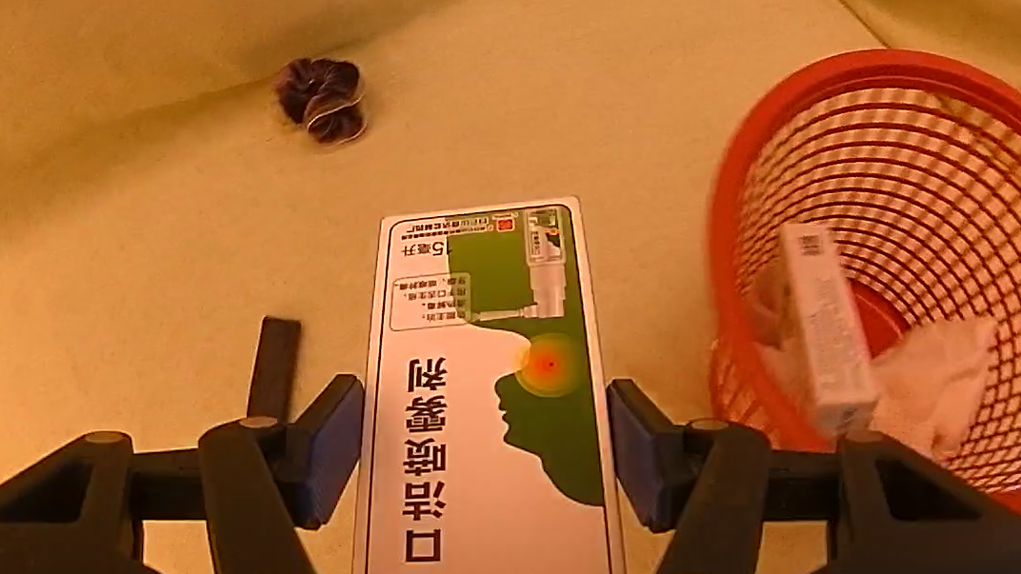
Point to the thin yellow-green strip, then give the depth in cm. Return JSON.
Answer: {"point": null, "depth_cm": null}
Find the dark scrunchie. Give the pixel, then the depth in cm. Return JSON.
Answer: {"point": [323, 101], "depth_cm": 42.2}
Where in the image can you see the small dark strip? Return JSON.
Answer: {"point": [273, 367]}
